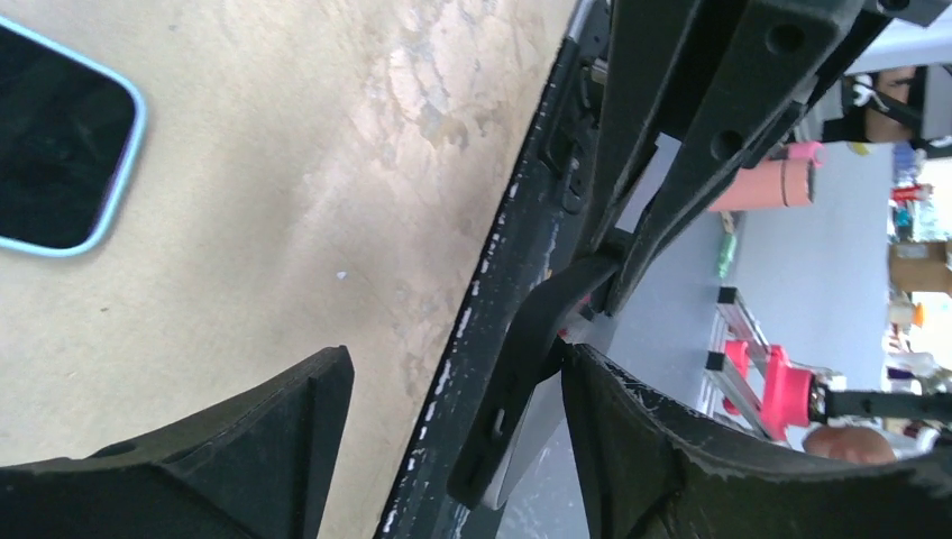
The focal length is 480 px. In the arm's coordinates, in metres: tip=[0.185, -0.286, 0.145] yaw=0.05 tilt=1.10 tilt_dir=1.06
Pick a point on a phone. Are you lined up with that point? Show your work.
Phone: pixel (71, 106)
Spot straight below the gripper: (457, 355)
Offset right in the picture ≈ -0.080 m
Offset up in the picture ≈ 0.087 m
Picture right, in the arm's axes = (cos(yaw), sin(yaw)) = (cos(0.05), sin(0.05)) = (0.999, 0.050)
Picture up, in the arm's axes = (-sin(yaw), cos(yaw)) = (-0.050, 0.999)
Move = offset right * picture right + offset up * picture up = -0.080 * (0.999, 0.050) + 0.087 * (-0.050, 0.999) = (-0.084, 0.083) m
Target = tip + move = (0.185, -0.286) + (-0.084, 0.083) = (0.101, -0.203) m
Distance to move = sqrt((-0.084)^2 + 0.083^2) = 0.118 m
Lined up (within 0.02 m)? 0.118 >= 0.02, so no
